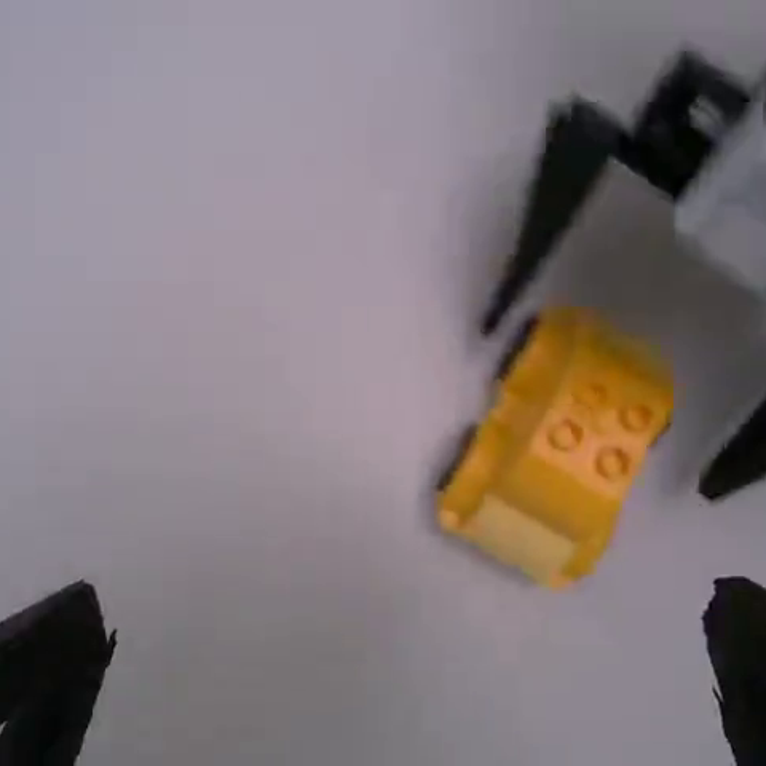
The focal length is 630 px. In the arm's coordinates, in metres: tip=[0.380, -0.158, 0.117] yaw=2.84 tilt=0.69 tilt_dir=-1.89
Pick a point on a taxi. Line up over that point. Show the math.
Taxi: at (560, 438)
Spot straight below the gripper: (402, 568)
Gap right in the picture ≈ 0.055 m
Gap up in the picture ≈ 0.044 m
Picture right, in the arm's axes = (cos(yaw), sin(yaw)) = (cos(2.84), sin(2.84)) = (-0.955, 0.297)
Picture up, in the arm's axes = (-sin(yaw), cos(yaw)) = (-0.297, -0.955)
Move = gap right × picture right + gap up × picture up = 0.055 × (-0.955, 0.297) + 0.044 × (-0.297, -0.955) = (-0.066, -0.026) m
Target = tip + move = (0.380, -0.158) + (-0.066, -0.026) = (0.314, -0.184) m
Length of the move = √((-0.066)² + (-0.026)²) = 0.071 m
Lined up before moving (within 0.02 m)? 0.071 ≥ 0.02, so no
